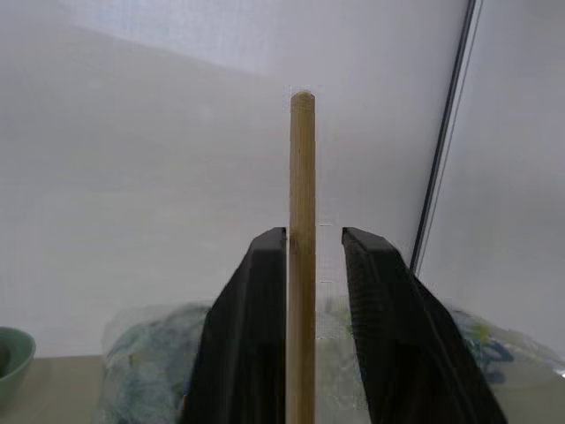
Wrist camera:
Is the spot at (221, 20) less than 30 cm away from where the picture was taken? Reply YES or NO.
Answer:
NO
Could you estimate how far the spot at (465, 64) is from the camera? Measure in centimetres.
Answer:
69.5
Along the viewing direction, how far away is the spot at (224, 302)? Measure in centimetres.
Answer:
6.9
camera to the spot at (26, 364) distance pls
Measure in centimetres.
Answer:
39.1
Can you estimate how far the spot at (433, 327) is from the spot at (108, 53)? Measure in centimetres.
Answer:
55.7
